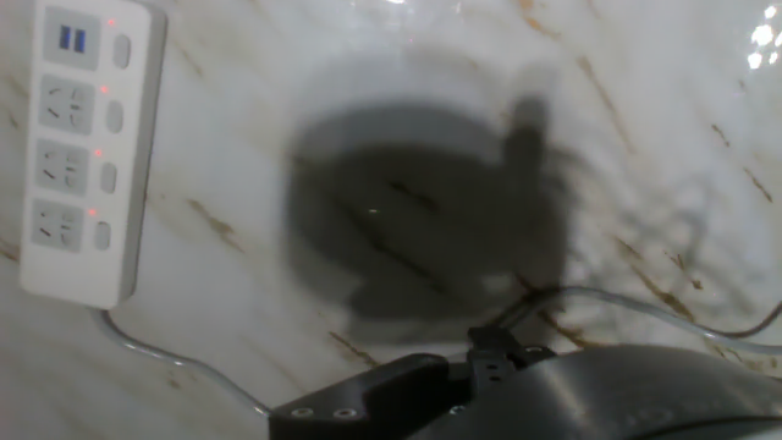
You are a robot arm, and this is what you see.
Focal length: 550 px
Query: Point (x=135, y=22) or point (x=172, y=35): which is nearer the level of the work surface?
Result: Point (x=172, y=35)
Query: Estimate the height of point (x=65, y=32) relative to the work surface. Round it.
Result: 0.03 meters
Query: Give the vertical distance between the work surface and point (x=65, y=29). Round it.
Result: 0.03 meters
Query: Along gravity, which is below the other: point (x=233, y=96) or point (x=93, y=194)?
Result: Point (x=233, y=96)
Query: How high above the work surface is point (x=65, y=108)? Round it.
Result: 0.03 meters
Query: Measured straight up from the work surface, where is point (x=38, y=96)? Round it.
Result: 0.03 meters
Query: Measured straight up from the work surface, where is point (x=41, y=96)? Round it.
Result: 0.03 meters
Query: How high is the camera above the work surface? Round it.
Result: 0.40 meters
